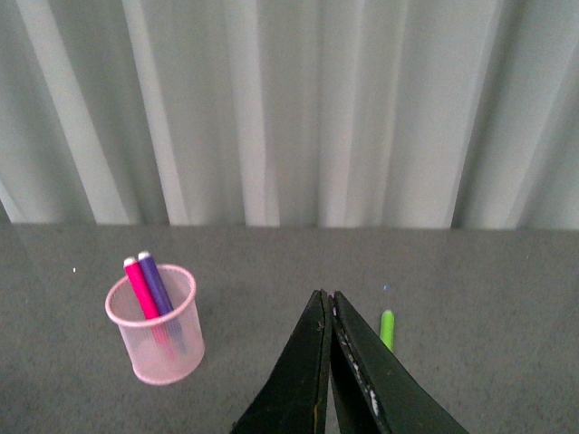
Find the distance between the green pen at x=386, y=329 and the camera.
Estimated at 16.9 inches.
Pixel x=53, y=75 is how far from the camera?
Around 21.0 inches.
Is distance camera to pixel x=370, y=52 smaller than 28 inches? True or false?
true
